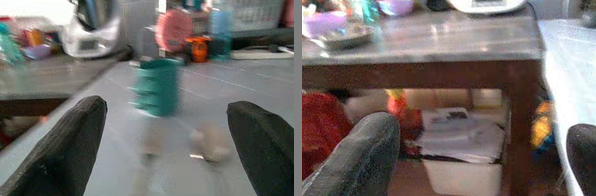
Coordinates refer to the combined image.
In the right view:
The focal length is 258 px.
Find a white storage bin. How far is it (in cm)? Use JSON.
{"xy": [462, 165], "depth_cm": 97.3}
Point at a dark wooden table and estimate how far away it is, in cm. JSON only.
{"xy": [415, 56], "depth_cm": 53.6}
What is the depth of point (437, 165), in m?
1.01
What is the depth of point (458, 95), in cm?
110.5
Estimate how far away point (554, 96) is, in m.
0.36
